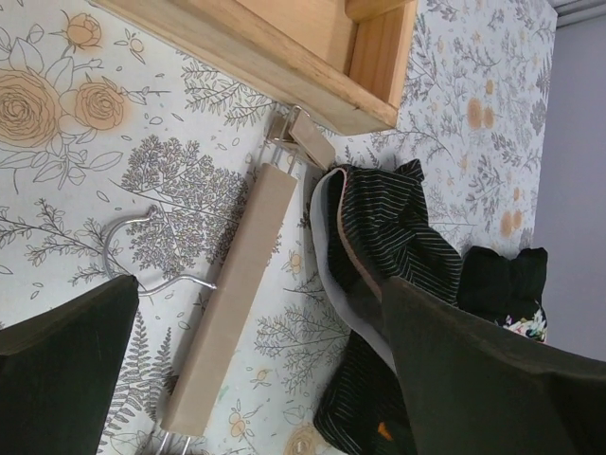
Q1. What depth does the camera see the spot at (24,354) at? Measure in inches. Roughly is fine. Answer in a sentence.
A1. The spot at (24,354) is at a depth of 3 inches.

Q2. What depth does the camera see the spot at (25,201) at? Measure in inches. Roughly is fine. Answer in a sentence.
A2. The spot at (25,201) is at a depth of 8 inches.

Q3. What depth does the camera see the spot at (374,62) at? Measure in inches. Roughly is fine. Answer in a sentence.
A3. The spot at (374,62) is at a depth of 13 inches.

